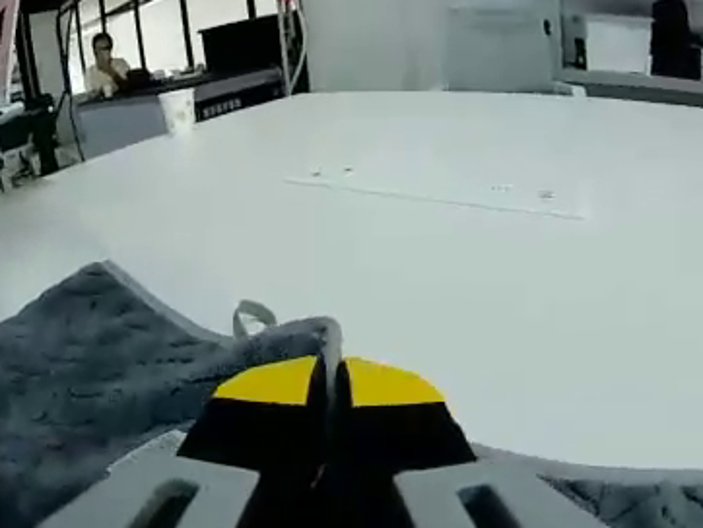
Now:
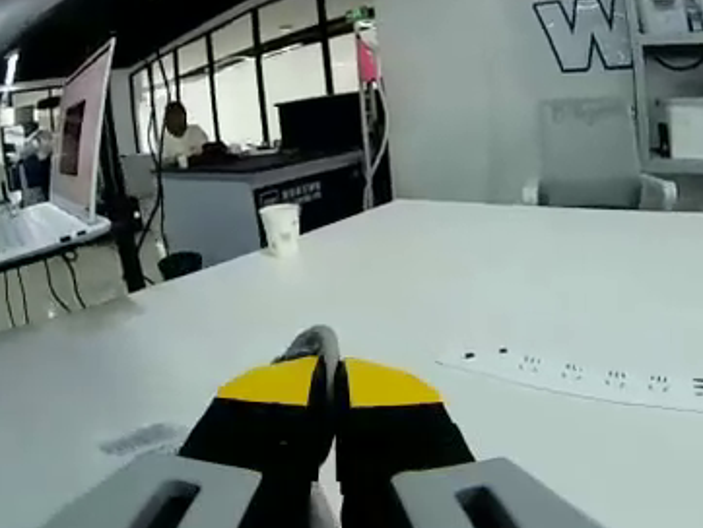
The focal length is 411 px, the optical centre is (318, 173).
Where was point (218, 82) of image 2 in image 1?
[143, 16]
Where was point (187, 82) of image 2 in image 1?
[113, 19]
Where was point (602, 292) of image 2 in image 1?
[465, 138]
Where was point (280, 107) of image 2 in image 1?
[203, 34]
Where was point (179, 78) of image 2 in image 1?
[105, 16]
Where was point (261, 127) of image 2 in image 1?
[185, 55]
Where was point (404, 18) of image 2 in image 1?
out of view
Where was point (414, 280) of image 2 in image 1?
[289, 137]
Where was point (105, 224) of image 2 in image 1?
[20, 106]
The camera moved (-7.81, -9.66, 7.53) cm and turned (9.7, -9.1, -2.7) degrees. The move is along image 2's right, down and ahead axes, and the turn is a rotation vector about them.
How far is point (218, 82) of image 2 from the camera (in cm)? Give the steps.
Same point in image 1: (143, 16)
Lens distortion: too large to triangulate
Depth by eye: about 513.9 cm
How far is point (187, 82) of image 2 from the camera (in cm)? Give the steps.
Same point in image 1: (113, 19)
Lens distortion: too large to triangulate
Depth by eye: about 553.7 cm
